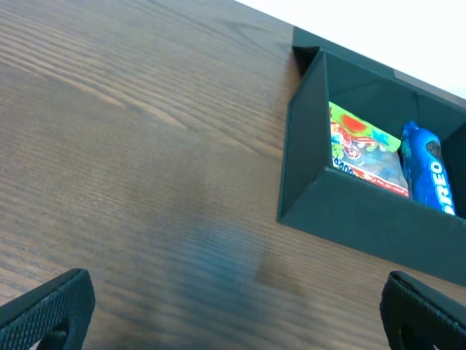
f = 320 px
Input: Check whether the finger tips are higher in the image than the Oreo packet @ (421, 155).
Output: no
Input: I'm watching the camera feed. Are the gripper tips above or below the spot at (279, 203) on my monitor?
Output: below
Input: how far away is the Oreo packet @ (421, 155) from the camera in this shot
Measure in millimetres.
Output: 338
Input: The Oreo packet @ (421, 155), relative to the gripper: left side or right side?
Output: right
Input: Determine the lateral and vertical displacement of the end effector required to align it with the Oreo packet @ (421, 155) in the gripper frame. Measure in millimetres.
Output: right 201, then down 56
